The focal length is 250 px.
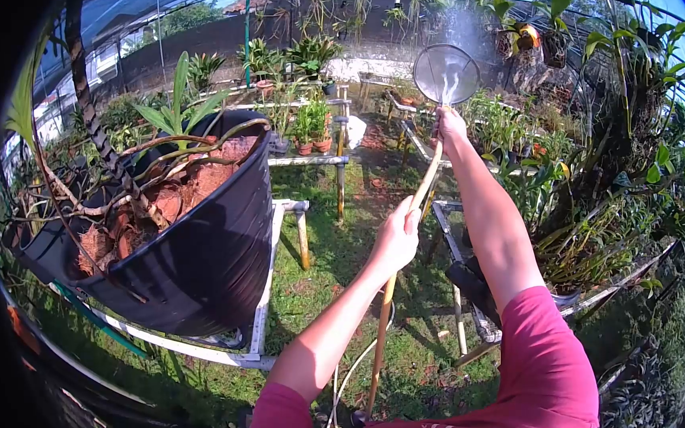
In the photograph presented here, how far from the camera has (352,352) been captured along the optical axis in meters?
1.330

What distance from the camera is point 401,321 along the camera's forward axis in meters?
1.480

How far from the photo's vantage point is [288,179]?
248.3 cm

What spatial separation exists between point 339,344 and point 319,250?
5.246 feet

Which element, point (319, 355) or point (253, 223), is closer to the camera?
point (253, 223)

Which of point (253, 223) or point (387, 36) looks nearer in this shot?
point (253, 223)

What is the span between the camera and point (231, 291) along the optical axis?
257 mm

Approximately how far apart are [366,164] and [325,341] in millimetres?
2525

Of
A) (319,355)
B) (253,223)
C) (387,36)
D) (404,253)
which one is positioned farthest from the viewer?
(387,36)

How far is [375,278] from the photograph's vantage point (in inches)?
13.76

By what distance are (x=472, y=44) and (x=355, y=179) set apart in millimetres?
2373

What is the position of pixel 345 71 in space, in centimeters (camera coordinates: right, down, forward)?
(-1.1, -281.3, 429.0)

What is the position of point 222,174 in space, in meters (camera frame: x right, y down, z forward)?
(-0.084, -0.027, 0.156)

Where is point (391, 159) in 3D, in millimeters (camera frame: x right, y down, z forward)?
(572, -645, 2804)

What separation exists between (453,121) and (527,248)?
0.312 m

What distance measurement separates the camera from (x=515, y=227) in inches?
11.66

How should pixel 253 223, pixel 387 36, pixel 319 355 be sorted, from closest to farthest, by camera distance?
pixel 253 223, pixel 319 355, pixel 387 36

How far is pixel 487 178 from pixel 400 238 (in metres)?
0.190

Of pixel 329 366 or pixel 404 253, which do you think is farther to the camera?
pixel 404 253

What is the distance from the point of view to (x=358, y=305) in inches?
13.16

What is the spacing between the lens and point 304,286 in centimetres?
167.9

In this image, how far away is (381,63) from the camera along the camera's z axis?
4049 millimetres

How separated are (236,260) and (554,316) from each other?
367 mm
